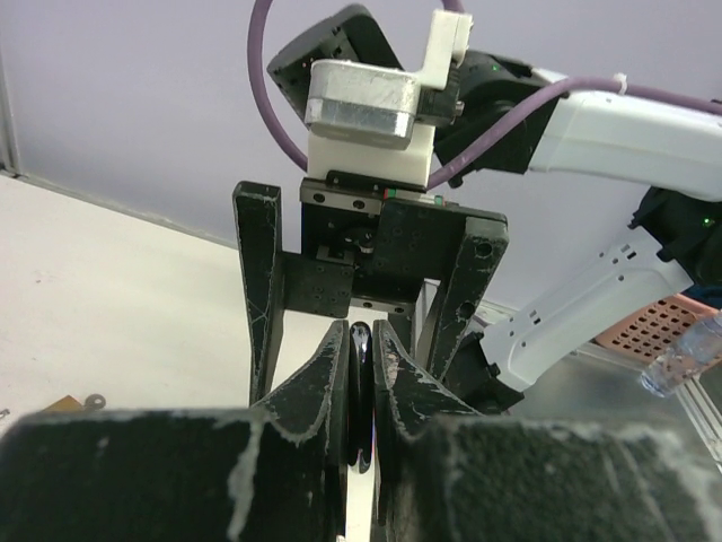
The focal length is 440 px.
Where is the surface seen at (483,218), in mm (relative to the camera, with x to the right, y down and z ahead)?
(55, -25, 209)

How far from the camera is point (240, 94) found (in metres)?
0.64

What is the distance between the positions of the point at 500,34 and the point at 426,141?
18.21 inches

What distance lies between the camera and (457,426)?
3.6cm

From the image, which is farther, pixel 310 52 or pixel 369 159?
pixel 310 52

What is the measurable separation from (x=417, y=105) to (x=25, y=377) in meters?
0.49

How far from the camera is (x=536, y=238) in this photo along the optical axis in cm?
73.7

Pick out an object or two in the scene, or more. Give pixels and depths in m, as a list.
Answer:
- thin dark bar (361, 378): 0.116 m

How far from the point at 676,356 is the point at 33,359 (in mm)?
941

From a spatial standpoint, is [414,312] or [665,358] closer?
[414,312]

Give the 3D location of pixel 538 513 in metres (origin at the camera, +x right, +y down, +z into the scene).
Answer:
(0.012, 0.017, 0.030)

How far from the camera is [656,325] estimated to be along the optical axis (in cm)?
76.8

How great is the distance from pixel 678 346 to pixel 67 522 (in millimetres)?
923

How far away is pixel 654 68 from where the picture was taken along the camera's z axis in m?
0.57

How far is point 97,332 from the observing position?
51.2cm

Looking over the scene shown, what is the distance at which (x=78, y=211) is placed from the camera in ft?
2.15

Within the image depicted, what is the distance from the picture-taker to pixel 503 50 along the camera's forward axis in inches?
22.48

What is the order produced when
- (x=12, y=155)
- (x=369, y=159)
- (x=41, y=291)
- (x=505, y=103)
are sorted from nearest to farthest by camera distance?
(x=369, y=159) → (x=505, y=103) → (x=41, y=291) → (x=12, y=155)
